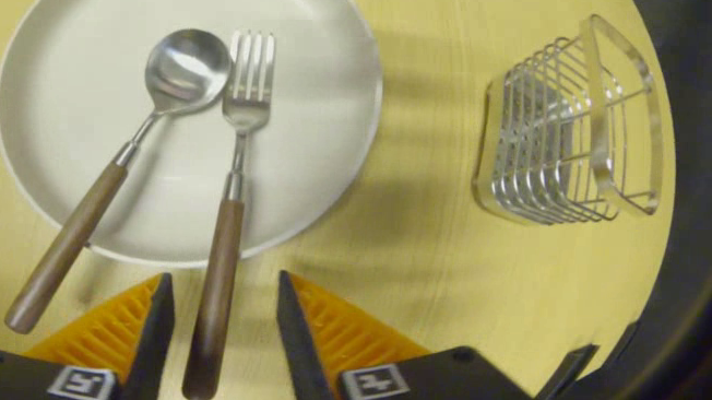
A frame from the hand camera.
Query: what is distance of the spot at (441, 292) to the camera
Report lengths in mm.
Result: The spot at (441, 292) sits about 212 millimetres away.
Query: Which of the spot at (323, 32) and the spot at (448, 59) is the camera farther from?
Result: the spot at (448, 59)
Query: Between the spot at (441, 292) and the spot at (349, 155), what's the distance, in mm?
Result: Straight line: 114 millimetres.
